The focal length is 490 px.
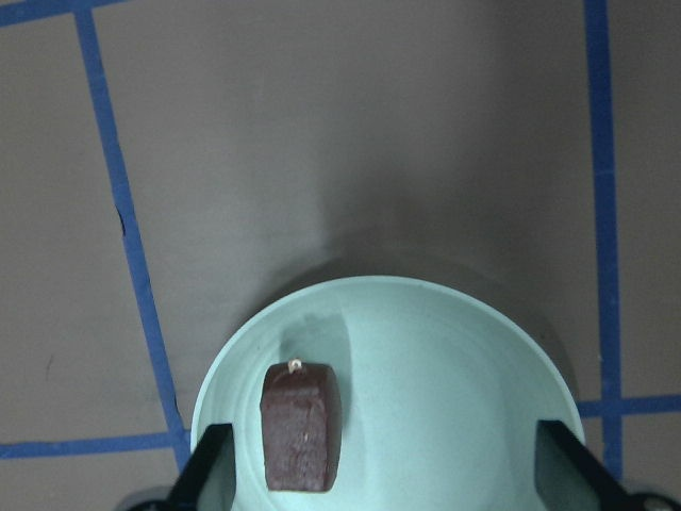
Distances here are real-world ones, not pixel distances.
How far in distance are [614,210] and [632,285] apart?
39 millimetres

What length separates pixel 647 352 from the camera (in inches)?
9.80

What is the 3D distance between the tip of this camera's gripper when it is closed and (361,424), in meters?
0.115

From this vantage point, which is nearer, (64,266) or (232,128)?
(232,128)

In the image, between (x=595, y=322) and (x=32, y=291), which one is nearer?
(x=595, y=322)

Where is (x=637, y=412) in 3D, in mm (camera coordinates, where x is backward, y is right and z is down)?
(-256, 153, 82)

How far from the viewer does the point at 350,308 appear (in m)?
0.253

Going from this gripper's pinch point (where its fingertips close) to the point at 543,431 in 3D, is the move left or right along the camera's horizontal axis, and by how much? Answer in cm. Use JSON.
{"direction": "right", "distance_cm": 4.5}

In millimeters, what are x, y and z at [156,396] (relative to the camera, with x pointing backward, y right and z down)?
(-284, -109, 82)

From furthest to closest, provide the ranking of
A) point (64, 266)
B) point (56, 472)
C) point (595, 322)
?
point (56, 472)
point (64, 266)
point (595, 322)

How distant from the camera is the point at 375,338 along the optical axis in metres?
0.258

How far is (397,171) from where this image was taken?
0.243 meters

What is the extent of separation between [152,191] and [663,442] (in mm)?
300

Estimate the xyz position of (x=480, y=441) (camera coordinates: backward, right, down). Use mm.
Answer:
(-264, 73, 100)

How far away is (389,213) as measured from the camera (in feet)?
0.812

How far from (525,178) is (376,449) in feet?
0.539

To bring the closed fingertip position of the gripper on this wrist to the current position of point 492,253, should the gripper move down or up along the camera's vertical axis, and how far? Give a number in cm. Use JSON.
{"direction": "up", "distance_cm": 5.9}

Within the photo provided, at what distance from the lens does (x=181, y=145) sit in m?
0.252

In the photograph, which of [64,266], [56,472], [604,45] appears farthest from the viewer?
[56,472]

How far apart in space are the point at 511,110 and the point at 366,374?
0.151 m

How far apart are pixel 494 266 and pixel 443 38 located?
0.112 metres

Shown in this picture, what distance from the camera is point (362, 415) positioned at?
10.58 inches

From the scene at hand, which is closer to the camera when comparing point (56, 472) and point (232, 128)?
point (232, 128)

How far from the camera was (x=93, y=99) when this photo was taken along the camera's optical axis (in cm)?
25.2

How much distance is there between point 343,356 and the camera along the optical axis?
26.3 cm

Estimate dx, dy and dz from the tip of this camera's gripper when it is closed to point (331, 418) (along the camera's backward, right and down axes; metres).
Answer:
(-0.071, -0.018, 0.019)

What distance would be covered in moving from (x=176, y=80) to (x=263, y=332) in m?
0.134
